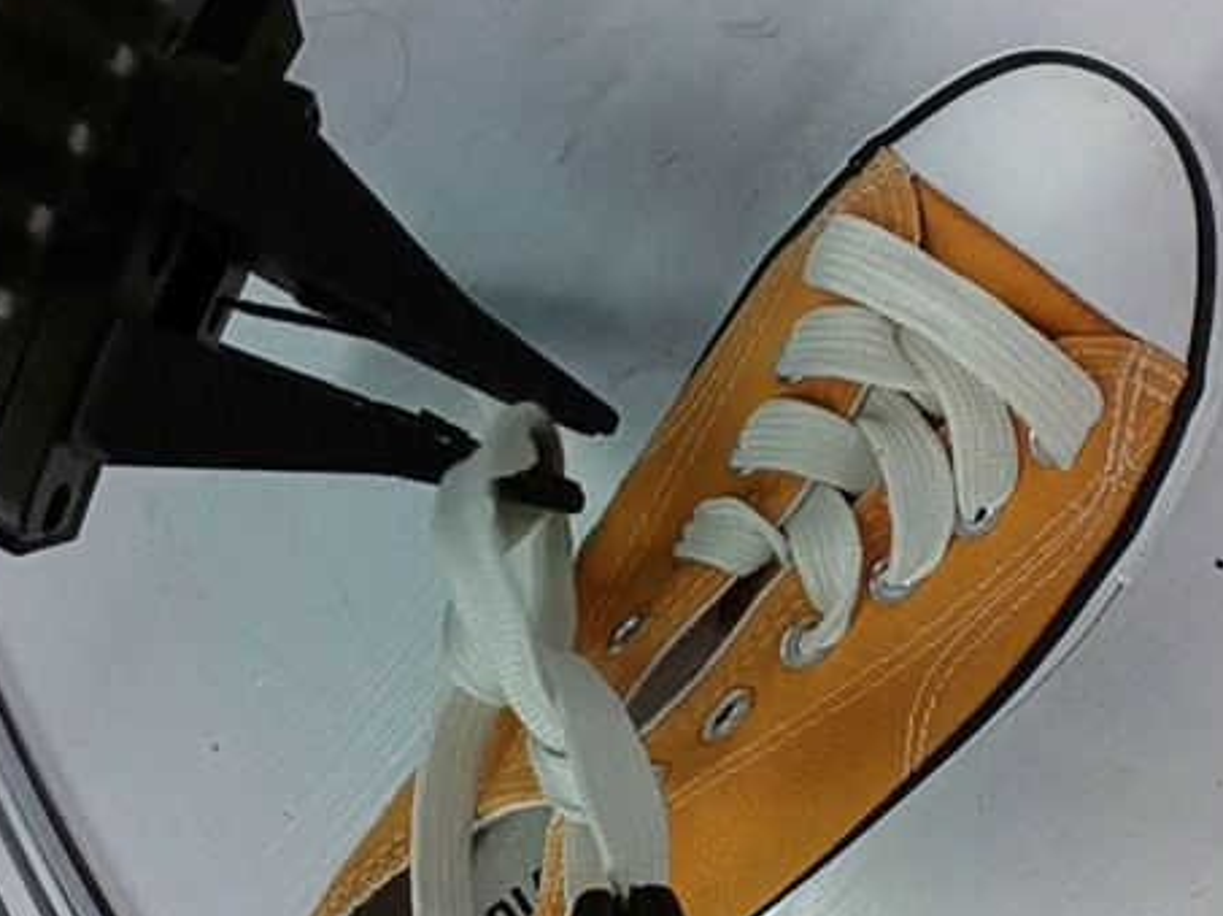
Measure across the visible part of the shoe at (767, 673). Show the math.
Physical size ≈ 7.1 cm
Endpoints: (617, 495), (884, 811)
Size in the image = √((884 − 617)² + (811 − 495)²) = 414 px
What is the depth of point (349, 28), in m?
0.266
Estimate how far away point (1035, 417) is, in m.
0.127
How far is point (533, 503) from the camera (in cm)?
13.5
